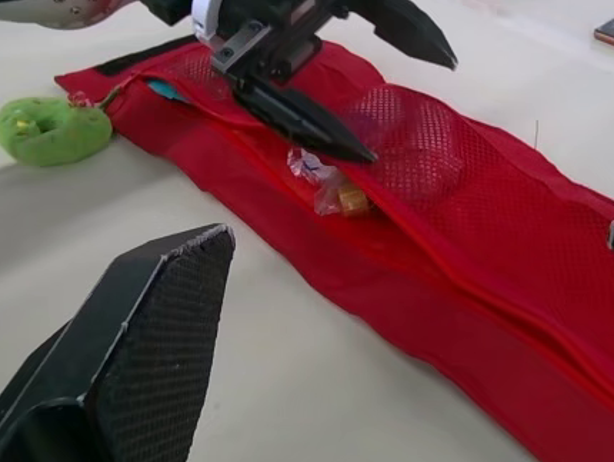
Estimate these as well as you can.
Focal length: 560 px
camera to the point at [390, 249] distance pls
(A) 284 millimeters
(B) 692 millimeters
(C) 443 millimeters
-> (A)
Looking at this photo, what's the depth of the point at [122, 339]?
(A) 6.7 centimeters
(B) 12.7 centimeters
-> (A)
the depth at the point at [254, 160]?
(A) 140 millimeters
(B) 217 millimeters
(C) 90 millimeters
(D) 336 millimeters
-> (D)
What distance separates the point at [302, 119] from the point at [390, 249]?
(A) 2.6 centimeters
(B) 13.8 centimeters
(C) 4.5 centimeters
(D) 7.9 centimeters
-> (D)
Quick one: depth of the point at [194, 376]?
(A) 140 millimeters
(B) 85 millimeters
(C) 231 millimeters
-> (B)
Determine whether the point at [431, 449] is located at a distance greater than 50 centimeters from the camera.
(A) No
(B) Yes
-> (A)
